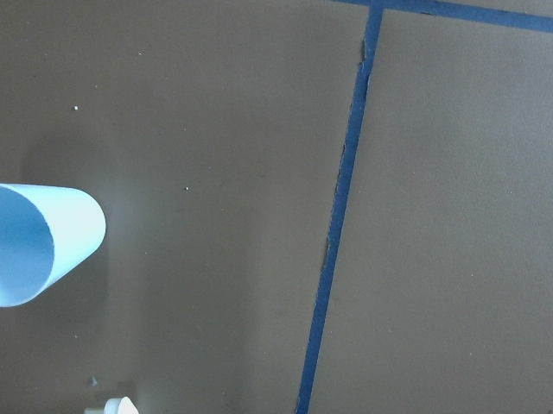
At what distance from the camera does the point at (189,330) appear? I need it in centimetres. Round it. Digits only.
33
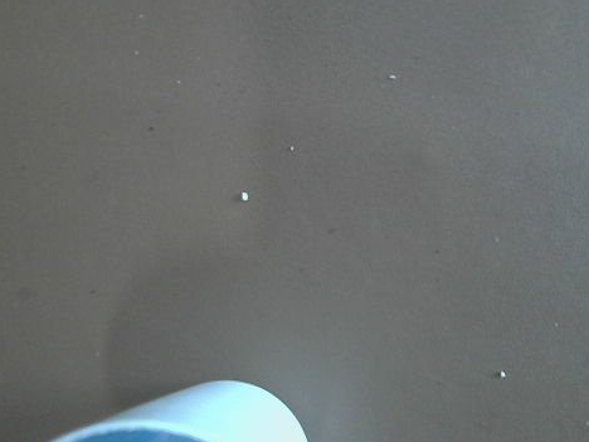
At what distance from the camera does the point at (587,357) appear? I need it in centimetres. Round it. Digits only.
19
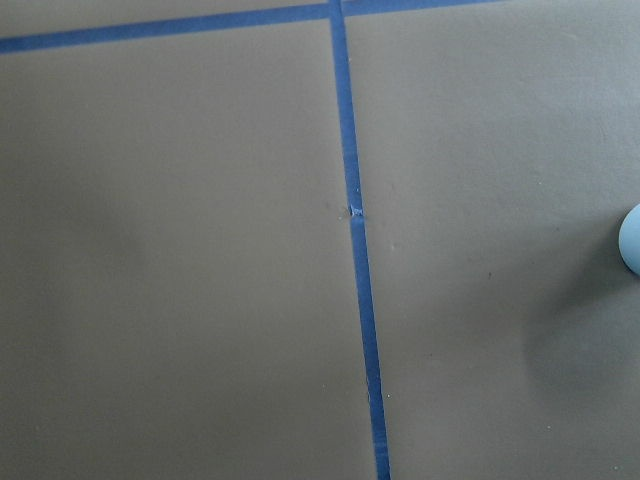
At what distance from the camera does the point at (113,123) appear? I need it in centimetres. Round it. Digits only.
31
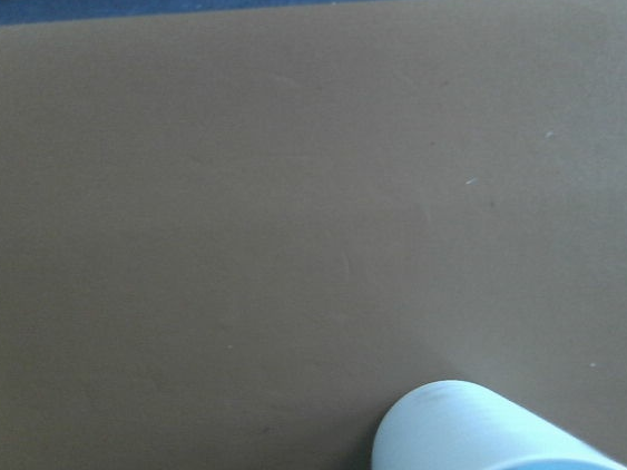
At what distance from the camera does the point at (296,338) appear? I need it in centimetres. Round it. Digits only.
19
